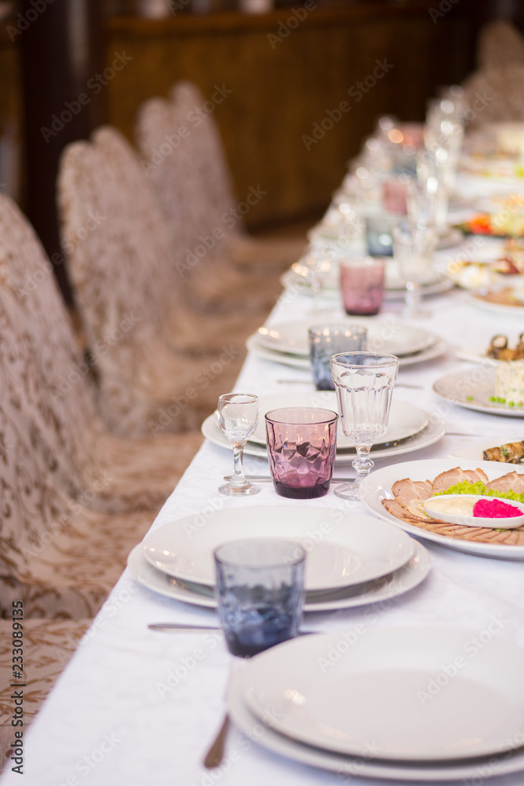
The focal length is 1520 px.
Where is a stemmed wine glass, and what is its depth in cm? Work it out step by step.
Pixel: (362, 405)
Opposite edges: (356, 498), (367, 352)
Size in pixels = √((367 − 356)² + (498 − 352)²) = 146 px
Physical size ≈ 15.4 cm
Distance = focal length × physical size ÷ size in pixels = 1520 × 15.4 ÷ 146 = 160.3 cm
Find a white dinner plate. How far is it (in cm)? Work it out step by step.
Pixel: (316, 604)
Opposite edges: (134, 578), (419, 583)
Size in pixels = √((419 − 134)² + (583 − 578)²) = 285 px
Physical size ≈ 25.7 cm
Distance = focal length × physical size ÷ size in pixels = 1520 × 25.7 ÷ 285 = 137.1 cm
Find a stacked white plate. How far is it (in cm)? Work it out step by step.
Pixel: (321, 534)
Opposite edges: (133, 550), (427, 557)
Size in pixels = √((427 − 133)² + (557 − 550)²) = 294 px
Physical size ≈ 27.3 cm
Distance = focal length × physical size ÷ size in pixels = 1520 × 27.3 ÷ 294 = 141.1 cm
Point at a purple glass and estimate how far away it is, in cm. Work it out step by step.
Pixel: (301, 450)
Opposite edges: (301, 406), (302, 498)
Size in pixels = √((302 − 301)² + (498 − 406)²) = 92 px
Physical size ≈ 9.5 cm
Distance = focal length × physical size ÷ size in pixels = 1520 × 9.5 ÷ 92 = 157.0 cm
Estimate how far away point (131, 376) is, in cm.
287.5
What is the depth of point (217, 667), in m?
1.283
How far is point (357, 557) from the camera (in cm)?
140.2
